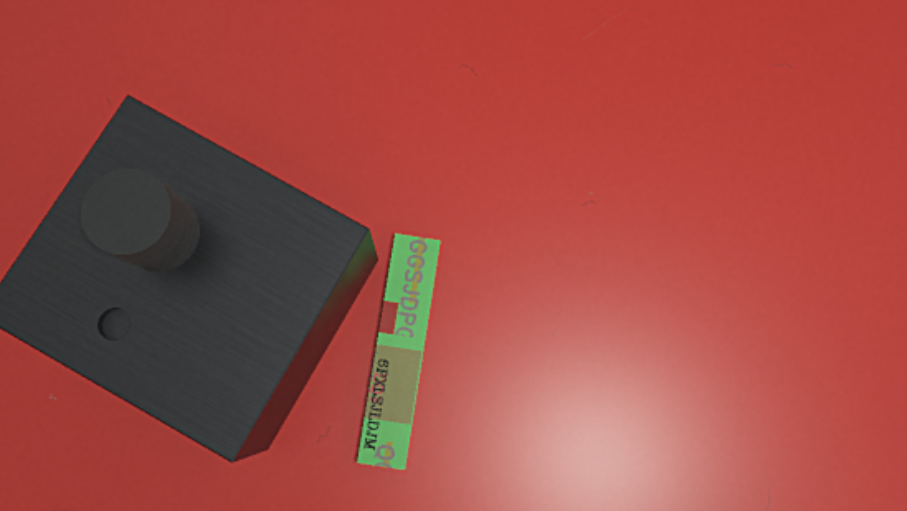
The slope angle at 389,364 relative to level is 0°.
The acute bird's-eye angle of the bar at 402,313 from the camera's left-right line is 82°.
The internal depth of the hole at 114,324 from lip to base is 0.3 centimeters.
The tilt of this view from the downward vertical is 10°.
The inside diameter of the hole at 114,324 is 0.8 centimeters.
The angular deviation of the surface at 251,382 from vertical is 90°.
